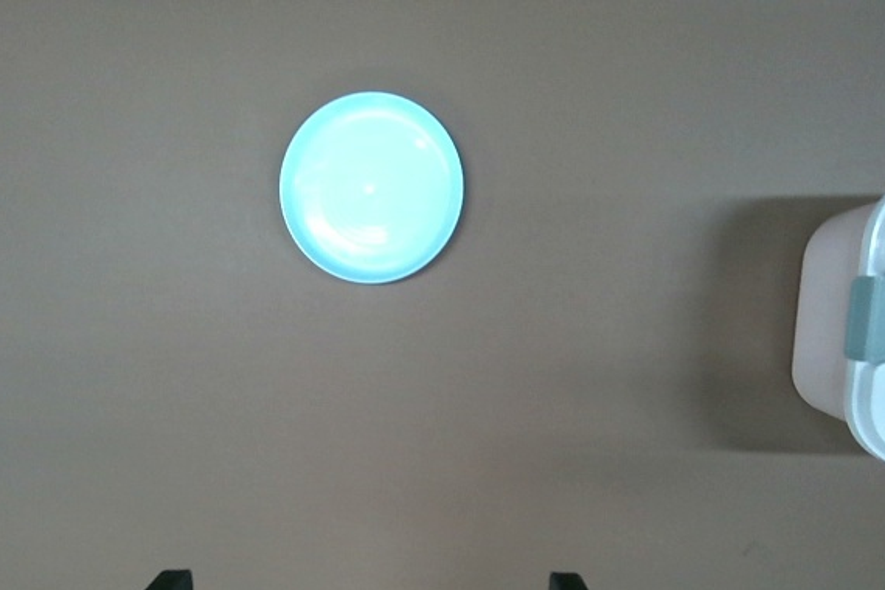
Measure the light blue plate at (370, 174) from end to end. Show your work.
Real span ≈ 18.7 cm
Endpoints: (371, 92), (371, 283)
Span in the image = 283 - 92 = 191 px
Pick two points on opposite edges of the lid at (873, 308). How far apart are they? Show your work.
Real span ≈ 18.9 cm
Endpoints: (873, 211), (873, 454)
Span in the image = 454 - 211 = 243 px
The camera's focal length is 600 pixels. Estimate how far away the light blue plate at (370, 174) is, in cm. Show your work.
Depth = focal length · real span / span in the image = 600 · 18.7 / 191 = 58.7 cm
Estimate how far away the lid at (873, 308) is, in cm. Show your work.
Depth = focal length · real span / span in the image = 600 · 18.9 / 243 = 46.7 cm
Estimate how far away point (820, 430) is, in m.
0.619
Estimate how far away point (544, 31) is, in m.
0.584
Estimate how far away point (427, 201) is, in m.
0.612
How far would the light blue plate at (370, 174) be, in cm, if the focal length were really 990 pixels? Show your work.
Depth = focal length · real span / span in the image = 990 · 18.7 / 191 = 96.9 cm
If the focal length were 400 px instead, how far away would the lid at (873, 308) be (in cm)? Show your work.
Depth = focal length · real span / span in the image = 400 · 18.9 / 243 = 31.1 cm
